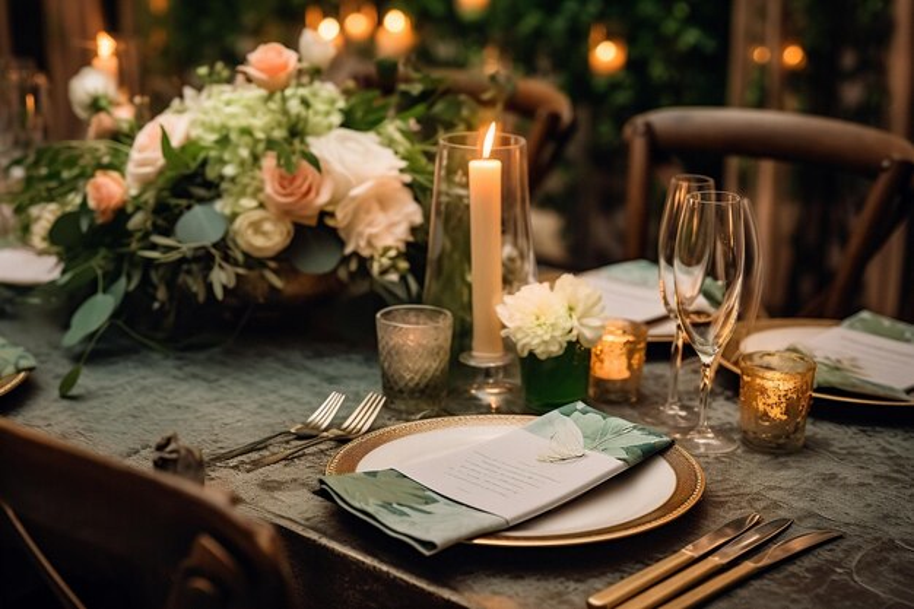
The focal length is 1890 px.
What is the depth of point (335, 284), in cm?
190.0
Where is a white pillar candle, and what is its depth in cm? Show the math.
Location: (485, 249)
Edge pixels: (485, 357), (491, 126)
Apparent size = √((491 − 485)² + (357 − 126)²) = 231 px
Actual size ≈ 21.1 cm
Depth = focal length × actual size / apparent size = 1890 × 21.1 / 231 = 172.6 cm
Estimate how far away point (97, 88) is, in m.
2.066
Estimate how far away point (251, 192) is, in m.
1.841
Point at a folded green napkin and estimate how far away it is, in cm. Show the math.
Location: (469, 522)
Edge pixels: (358, 516), (670, 440)
Apparent size = √((670 − 358)² + (516 − 440)²) = 321 px
Actual size ≈ 25.0 cm
Depth = focal length × actual size / apparent size = 1890 × 25.0 / 321 = 147.2 cm
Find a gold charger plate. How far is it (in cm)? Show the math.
Location: (530, 538)
Edge pixels: (343, 447), (688, 508)
Apparent size = √((688 − 343)² + (508 − 447)²) = 350 px
Actual size ≈ 27.9 cm
Depth = focal length × actual size / apparent size = 1890 × 27.9 / 350 = 150.7 cm
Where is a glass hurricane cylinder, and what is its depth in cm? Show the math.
Location: (457, 228)
Edge pixels: (454, 354), (498, 135)
Apparent size = √((498 − 454)² + (354 − 135)²) = 223 px
Actual size ≈ 20.9 cm
Depth = focal length × actual size / apparent size = 1890 × 20.9 / 223 = 177.1 cm
